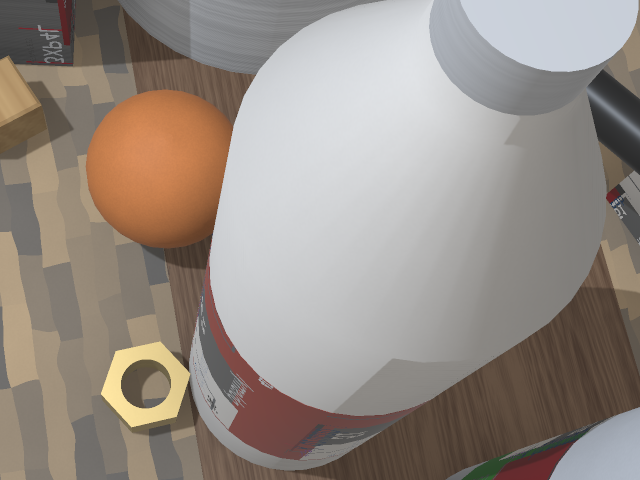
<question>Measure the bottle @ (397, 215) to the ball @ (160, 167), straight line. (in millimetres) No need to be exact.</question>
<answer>224</answer>
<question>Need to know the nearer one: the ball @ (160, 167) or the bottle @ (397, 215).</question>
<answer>bottle</answer>
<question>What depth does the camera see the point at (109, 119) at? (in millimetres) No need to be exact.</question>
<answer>420</answer>
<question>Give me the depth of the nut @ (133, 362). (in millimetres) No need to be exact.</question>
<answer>428</answer>
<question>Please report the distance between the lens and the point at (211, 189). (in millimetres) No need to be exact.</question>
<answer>415</answer>
